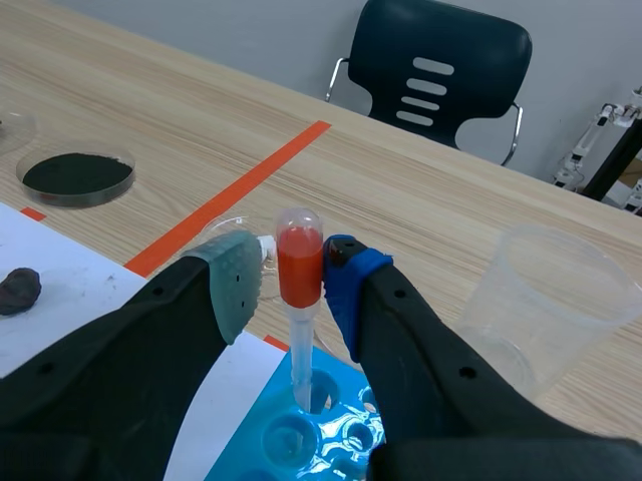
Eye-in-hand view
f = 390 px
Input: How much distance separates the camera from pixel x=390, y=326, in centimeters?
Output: Approximately 7.9 cm.
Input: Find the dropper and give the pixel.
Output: x=300, y=291
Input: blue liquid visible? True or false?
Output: False.
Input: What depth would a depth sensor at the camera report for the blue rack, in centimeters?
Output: Approximately 14.5 cm.
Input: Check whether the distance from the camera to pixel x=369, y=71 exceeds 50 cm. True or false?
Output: True.
